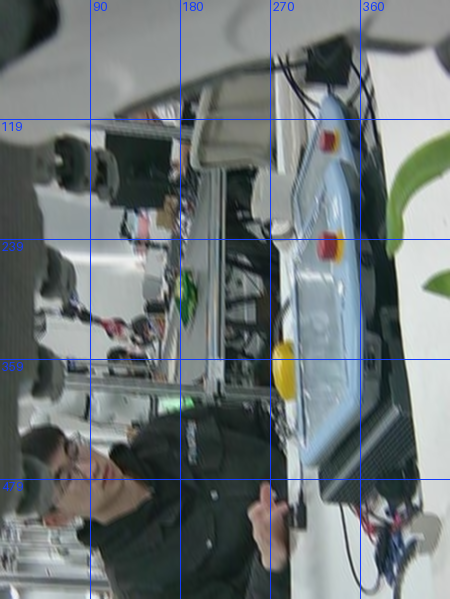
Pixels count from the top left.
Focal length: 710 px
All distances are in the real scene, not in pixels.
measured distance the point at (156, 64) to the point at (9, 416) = 0.06 meters
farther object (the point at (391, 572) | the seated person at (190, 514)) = the seated person at (190, 514)
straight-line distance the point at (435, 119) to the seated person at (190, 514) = 1.08 meters
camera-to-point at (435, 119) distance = 0.59 meters
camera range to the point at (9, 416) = 0.10 meters
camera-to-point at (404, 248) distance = 0.62 meters
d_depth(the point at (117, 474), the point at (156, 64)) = 1.33 meters
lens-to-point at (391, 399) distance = 0.66 meters
